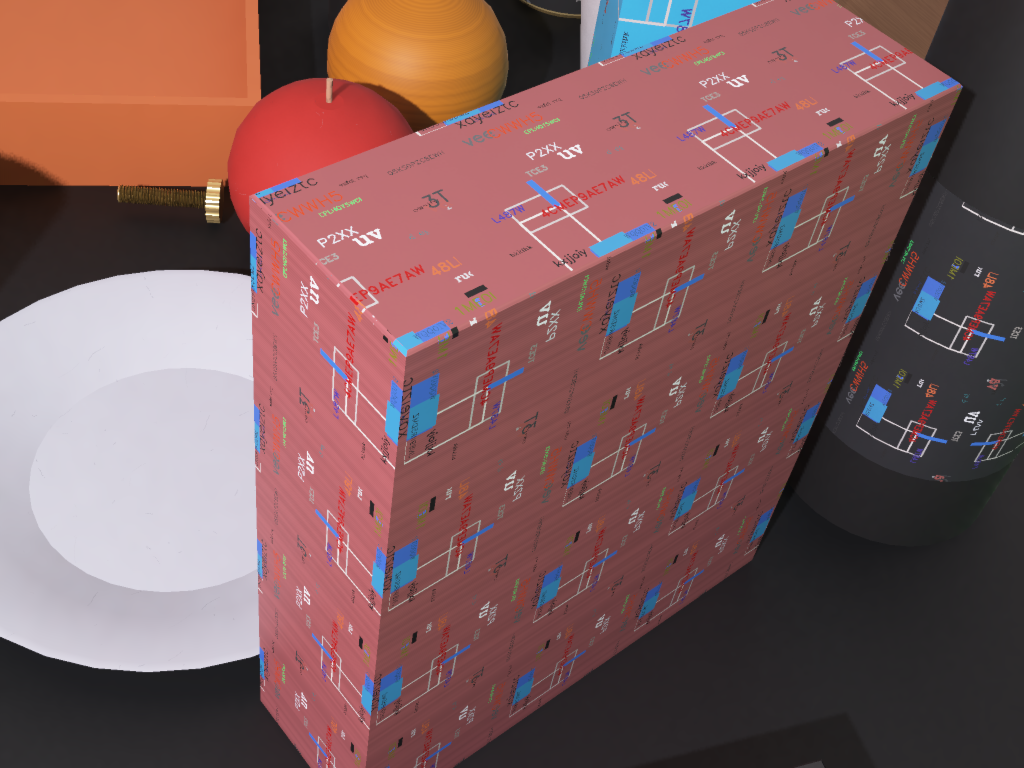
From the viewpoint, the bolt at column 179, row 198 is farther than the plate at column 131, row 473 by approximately 93 mm.
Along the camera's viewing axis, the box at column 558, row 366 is 295 mm out.
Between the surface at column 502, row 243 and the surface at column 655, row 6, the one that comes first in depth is the surface at column 502, row 243.
